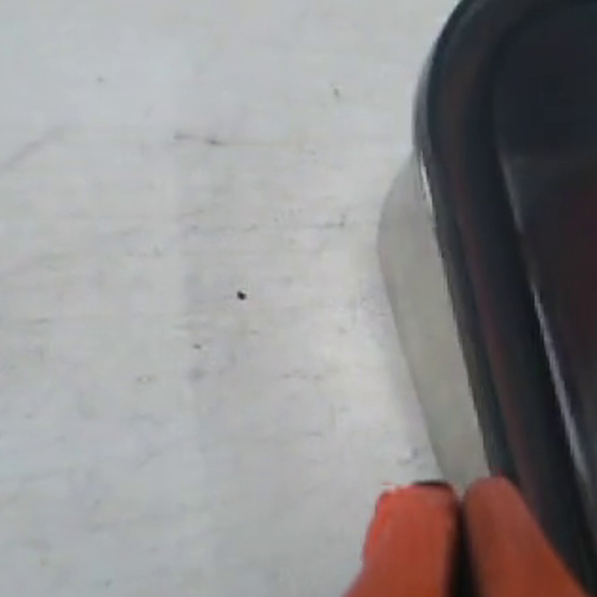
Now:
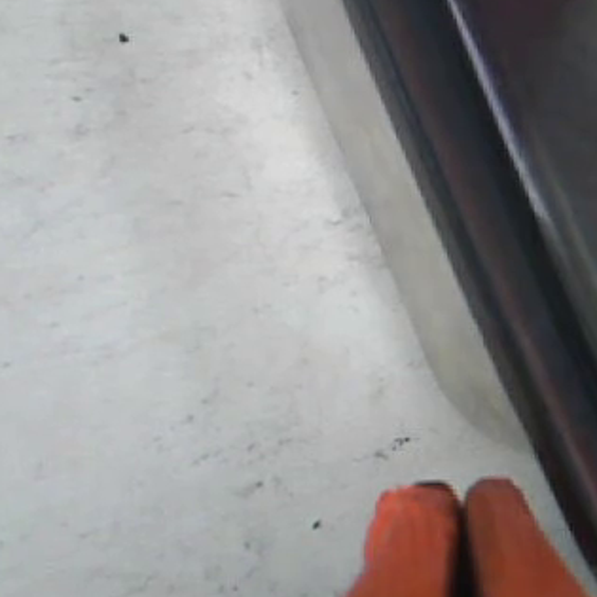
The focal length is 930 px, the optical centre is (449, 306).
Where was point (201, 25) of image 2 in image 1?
[306, 286]
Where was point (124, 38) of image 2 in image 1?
[241, 296]
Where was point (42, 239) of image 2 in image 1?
[151, 470]
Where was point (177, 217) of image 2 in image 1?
[268, 453]
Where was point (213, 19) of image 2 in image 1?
[316, 281]
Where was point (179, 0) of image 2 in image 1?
[290, 265]
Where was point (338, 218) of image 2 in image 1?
[408, 457]
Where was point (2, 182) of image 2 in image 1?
[125, 418]
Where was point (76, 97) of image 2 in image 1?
[197, 345]
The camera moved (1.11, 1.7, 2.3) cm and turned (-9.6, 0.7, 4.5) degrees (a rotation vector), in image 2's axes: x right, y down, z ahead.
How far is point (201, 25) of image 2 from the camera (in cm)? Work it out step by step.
In image 1: (306, 286)
Lens distortion: small
With the camera's turn undone = (306, 286) rotated by (9.6, -0.7, -4.5) degrees = (284, 140)
Disparity in y = 140 - 25 = 115 px
Pixels from centre = 140 - 306 = -166 px
Depth = (focal length * move down - pixels from centre * move ahead) / disparity = (930 * 1.7 - (-166) * 2.3) / 115 = (1581 - (-381.8)) / 115 = 1962.8 / 115 = 17.1 cm
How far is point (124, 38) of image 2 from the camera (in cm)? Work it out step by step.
In image 1: (241, 296)
Lens distortion: small
With the camera's turn undone = (241, 296) rotated by (9.6, -0.7, -4.5) degrees = (220, 156)
Disparity in y = 156 - 38 = 118 px
Pixels from centre = 156 - 306 = -150 px
Depth = (focal length * move down - pixels from centre * move ahead) / disparity = (930 * 1.7 - (-150) * 2.3) / 118 = (1581 - (-345)) / 118 = 1926 / 118 = 16.3 cm
